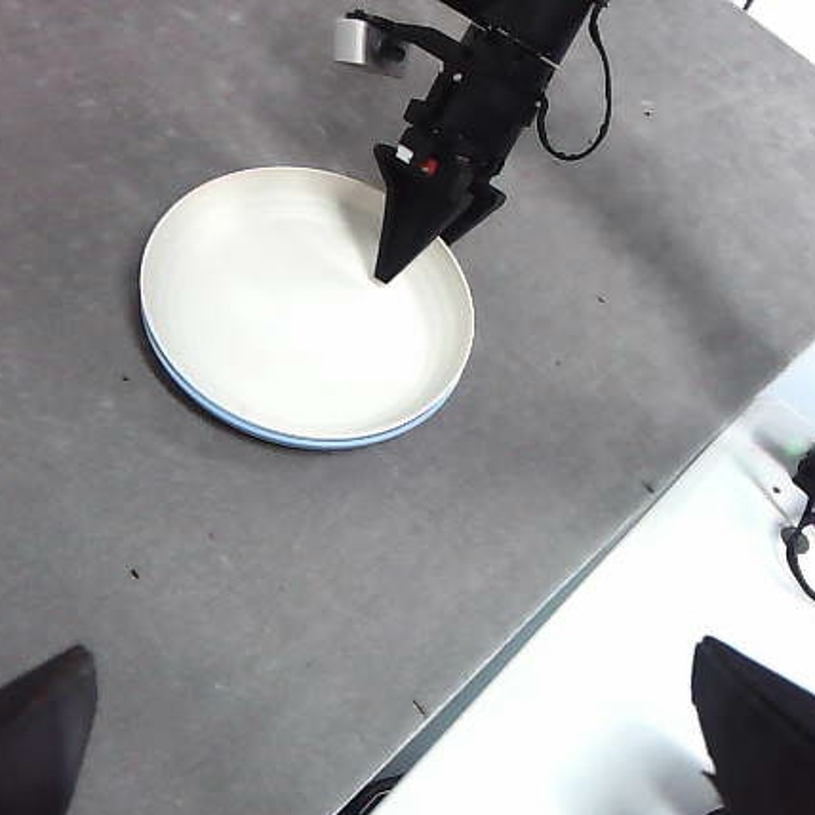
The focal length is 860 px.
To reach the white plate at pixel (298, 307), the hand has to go left.
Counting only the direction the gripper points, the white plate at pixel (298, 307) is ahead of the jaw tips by forty-four centimetres.
